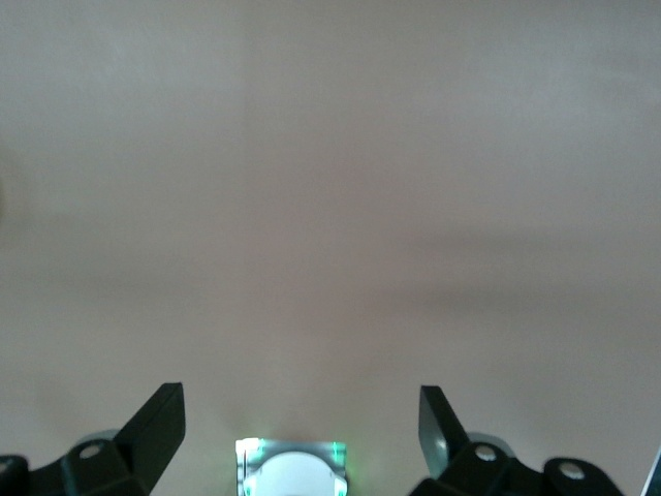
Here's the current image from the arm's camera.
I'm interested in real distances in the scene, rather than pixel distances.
Euclidean distance pixel (203, 28) to pixel (76, 244) = 37 centimetres
viewer distance to pixel (315, 255) = 61 centimetres
proximity winner pixel (76, 244) vs pixel (408, 451) = pixel (76, 244)
camera-to-pixel (239, 58) distance = 53 centimetres
pixel (627, 155) observed depth = 57 centimetres
